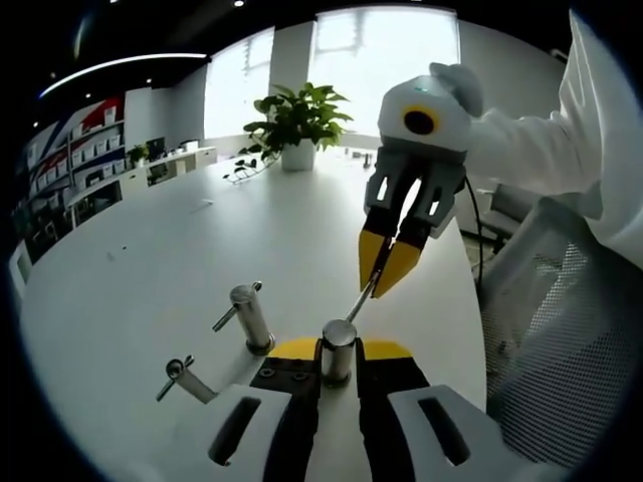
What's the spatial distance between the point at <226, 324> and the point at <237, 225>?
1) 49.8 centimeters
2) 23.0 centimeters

2

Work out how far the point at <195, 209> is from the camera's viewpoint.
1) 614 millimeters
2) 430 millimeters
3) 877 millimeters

2

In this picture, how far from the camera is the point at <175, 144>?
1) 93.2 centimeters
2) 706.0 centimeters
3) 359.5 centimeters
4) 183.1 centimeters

3

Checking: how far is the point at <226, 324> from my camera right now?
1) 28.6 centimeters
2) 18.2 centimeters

2

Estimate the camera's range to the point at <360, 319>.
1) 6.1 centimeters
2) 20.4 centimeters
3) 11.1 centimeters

2

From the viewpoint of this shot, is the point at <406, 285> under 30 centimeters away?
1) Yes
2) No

1

